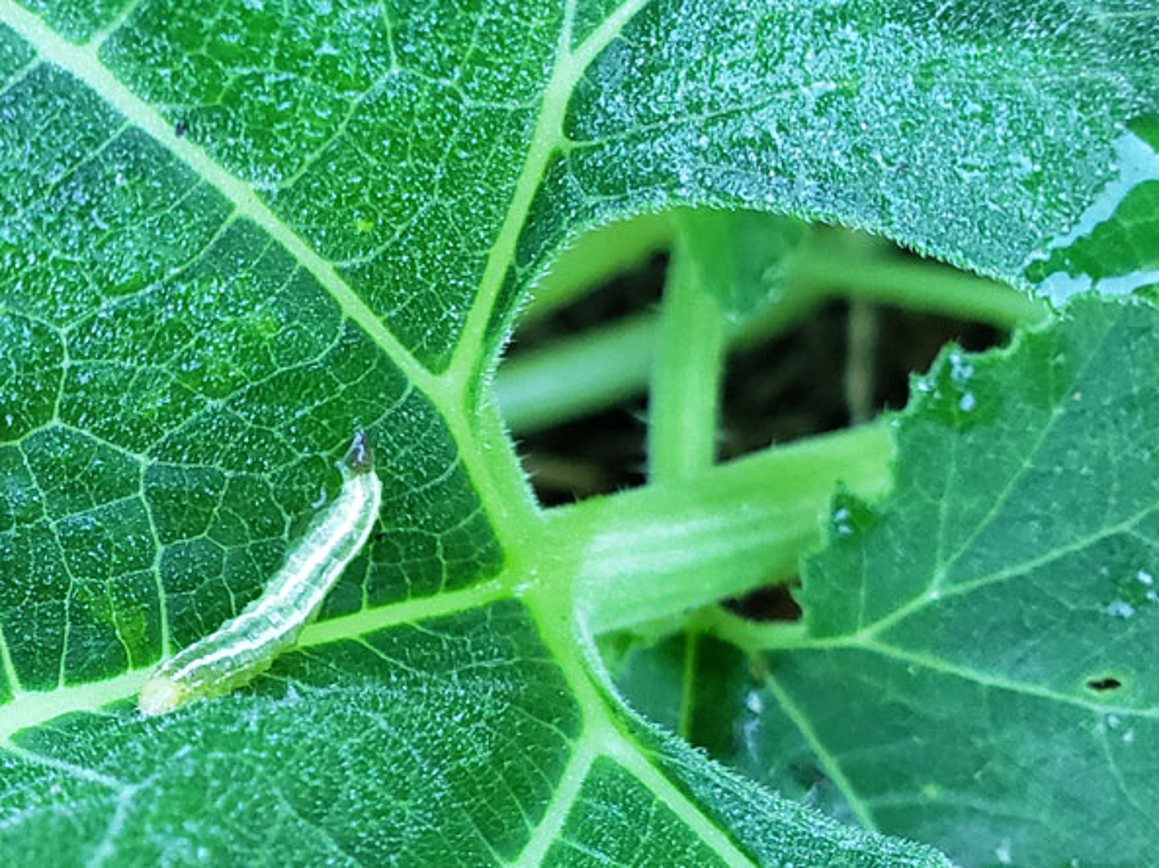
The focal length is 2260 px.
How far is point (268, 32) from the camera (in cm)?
8.7
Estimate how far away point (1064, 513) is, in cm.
9.6
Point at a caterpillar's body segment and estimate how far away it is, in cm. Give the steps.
Position in the image: (276, 599)
Opposite edges: (155, 714), (380, 479)
Size in pixels = √((380 − 155)² + (714 − 479)²) = 325 px
True size ≈ 1.3 cm
Depth = focal length × true size / size in pixels = 2260 × 1.3 / 325 = 9.0 cm
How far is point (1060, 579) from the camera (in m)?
0.097
